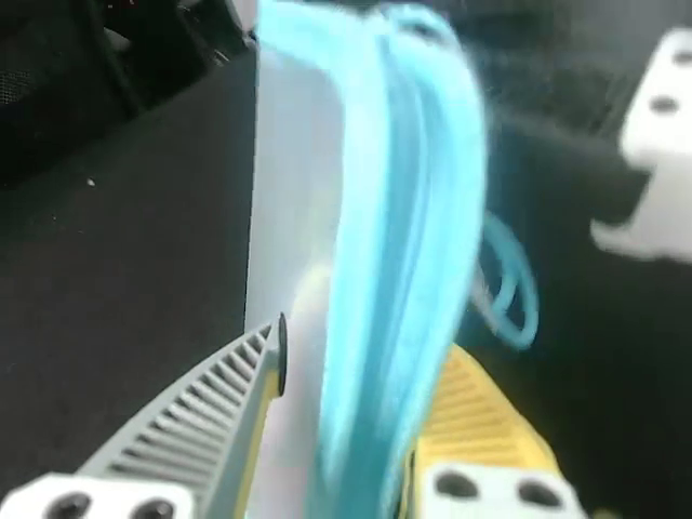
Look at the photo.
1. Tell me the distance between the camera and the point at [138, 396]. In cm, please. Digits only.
32.2
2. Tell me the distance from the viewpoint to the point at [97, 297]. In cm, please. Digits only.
38.8
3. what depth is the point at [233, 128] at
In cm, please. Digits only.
46.8
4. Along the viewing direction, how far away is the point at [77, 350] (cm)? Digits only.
36.1
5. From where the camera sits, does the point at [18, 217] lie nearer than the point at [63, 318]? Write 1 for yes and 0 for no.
0
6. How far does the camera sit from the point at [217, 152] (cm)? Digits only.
45.3
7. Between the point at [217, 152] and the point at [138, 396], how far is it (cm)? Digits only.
22.8
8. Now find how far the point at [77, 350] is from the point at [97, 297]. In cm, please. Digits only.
4.5
